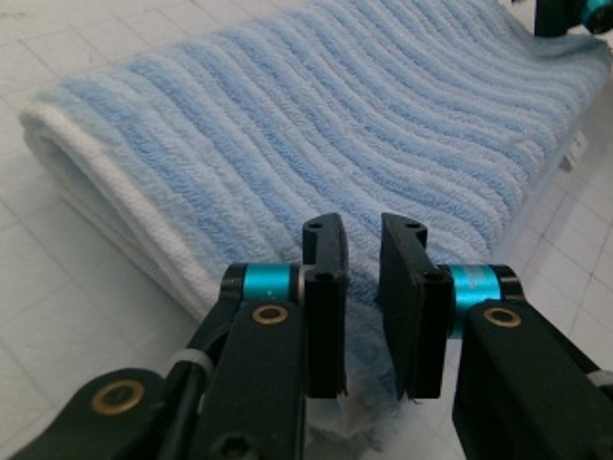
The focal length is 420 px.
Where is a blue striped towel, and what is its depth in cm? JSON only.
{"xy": [361, 110], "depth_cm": 16.2}
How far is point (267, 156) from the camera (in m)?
0.134
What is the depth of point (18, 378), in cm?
9.1
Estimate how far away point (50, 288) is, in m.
0.104
